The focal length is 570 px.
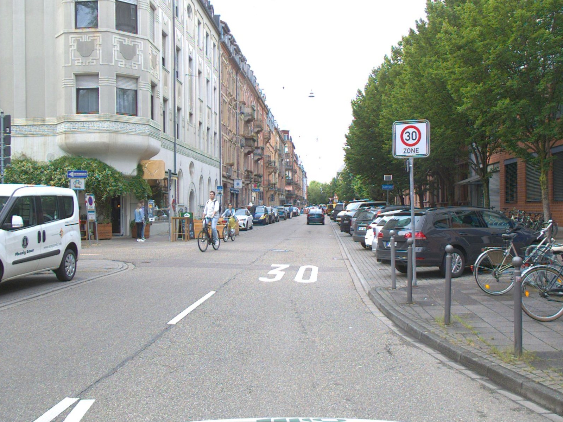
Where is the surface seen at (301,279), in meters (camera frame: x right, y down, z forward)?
(0.43, 1.44, 12.61)

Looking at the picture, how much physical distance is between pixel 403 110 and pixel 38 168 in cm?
1750

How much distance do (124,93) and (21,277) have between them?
18113 millimetres

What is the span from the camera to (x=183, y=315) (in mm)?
8139

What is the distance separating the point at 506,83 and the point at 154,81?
653 inches

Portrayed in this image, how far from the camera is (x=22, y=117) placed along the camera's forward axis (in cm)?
2635

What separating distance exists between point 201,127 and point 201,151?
1.79m

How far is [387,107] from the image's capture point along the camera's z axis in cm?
3539

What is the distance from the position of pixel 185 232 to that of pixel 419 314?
18539 millimetres

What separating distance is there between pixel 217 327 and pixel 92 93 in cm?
2123

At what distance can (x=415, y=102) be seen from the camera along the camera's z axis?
26.8m

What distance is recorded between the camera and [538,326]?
675 centimetres

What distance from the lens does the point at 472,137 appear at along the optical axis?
2527 cm

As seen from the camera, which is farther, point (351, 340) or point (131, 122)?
point (131, 122)

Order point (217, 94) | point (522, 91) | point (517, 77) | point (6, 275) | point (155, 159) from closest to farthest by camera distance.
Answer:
point (6, 275) < point (522, 91) < point (517, 77) < point (155, 159) < point (217, 94)

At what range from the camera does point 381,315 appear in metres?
8.29

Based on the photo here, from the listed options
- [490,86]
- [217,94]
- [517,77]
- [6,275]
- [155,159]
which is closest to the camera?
[6,275]

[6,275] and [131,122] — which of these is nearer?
[6,275]

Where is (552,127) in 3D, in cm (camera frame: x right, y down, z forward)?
(874, -255, 1843)

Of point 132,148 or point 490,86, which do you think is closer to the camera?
point 490,86

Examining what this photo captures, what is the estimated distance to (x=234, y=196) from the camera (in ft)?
189

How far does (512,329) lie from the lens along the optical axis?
21.6ft

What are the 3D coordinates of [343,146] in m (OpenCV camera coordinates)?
(6.03, -6.00, 55.56)
